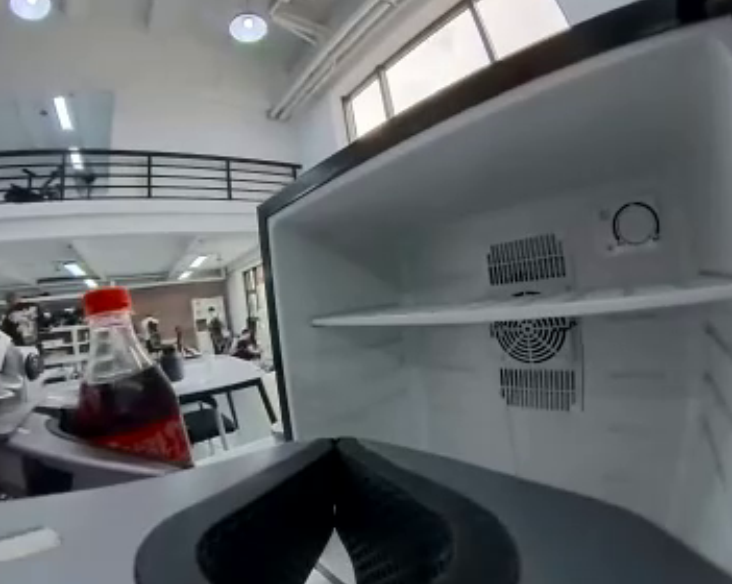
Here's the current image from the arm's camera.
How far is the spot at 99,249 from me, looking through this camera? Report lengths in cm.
384.0 cm
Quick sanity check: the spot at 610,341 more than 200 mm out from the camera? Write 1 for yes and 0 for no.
1
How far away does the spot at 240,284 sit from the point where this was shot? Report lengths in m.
5.904 m
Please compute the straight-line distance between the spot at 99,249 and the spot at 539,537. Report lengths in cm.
562.8 cm
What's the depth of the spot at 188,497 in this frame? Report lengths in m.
0.065 m
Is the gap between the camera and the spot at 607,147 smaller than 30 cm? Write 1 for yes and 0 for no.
1
